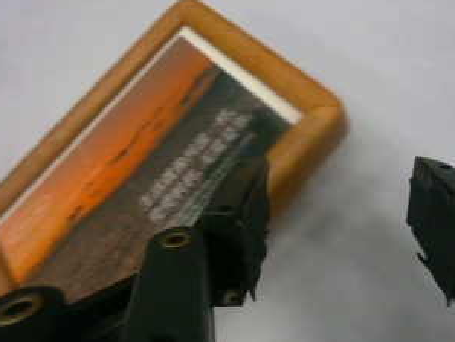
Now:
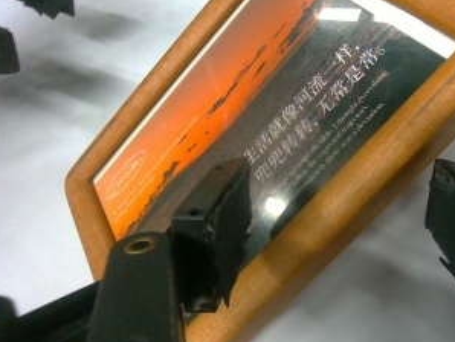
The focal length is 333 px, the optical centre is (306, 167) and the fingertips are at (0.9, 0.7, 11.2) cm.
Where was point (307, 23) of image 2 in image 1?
[196, 90]
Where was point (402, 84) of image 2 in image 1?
[263, 145]
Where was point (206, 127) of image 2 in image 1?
[109, 175]
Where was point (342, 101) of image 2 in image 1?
[221, 155]
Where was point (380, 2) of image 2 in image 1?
[250, 79]
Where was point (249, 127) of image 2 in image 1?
[146, 175]
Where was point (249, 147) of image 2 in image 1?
[147, 192]
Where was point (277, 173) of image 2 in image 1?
[168, 214]
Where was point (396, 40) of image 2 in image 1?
[261, 109]
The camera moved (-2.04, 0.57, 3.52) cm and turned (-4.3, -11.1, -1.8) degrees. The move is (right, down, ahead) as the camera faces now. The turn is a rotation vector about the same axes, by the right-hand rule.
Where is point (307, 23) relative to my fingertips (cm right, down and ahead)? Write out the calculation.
Match in image 1: (196, 90)
Lens distortion: small
Corrected for the turn = (196, 90) rotated by (4.3, 11.1, 1.8) degrees = (265, 65)
Disparity in x = 265 - 307 = -42 px
Pixels from centre = 265 - 306 = -41 px
Depth = (focal length * move right - pixels from centre * move ahead) / disparity = (333 * (-2.04) - (-41) * 3.52) / (-42) = (-679.32 - (-144.32)) / (-42) = -535 / (-42) = 12.7 cm
Right of the camera = (x - centre x) * depth / focal length = (307 - 306) * 12.7 / 333 = 0.0 cm
Down from the camera = (y - centre y) * depth / focal length = (23 - 167) * 12.7 / 333 = -5.5 cm
From the fingertips = (right, down, depth) - fingertips = (0.0, -5.5, 12.7) - (0.9, 0.7, 11.2) = (-0.9, -6.2, 1.5) cm
Between the fingers? no
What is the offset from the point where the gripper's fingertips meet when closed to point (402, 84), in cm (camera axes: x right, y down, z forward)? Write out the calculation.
Match in image 1: (263, 145)
Lens distortion: small
Corrected for the turn = (263, 145) rotated by (4.3, 11.1, 1.8) degrees = (329, 120)
Disparity in x = 329 - 402 = -73 px
Pixels from centre = 329 - 306 = 23 px
Depth = (focal length * move right - pixels from centre * move ahead) / disparity = (333 * (-2.04) - 23 * 3.52) / (-73) = (-679.32 - 80.96) / (-73) = -760.28 / (-73) = 10.4 cm
Right of the camera = (x - centre x) * depth / focal length = (402 - 306) * 10.4 / 333 = 3.0 cm
Down from the camera = (y - centre y) * depth / focal length = (84 - 167) * 10.4 / 333 = -2.6 cm
From the fingertips = (right, down, depth) - fingertips = (3.0, -2.6, 10.4) - (0.9, 0.7, 11.2) = (2.1, -3.3, -0.8) cm
Between the fingers? no
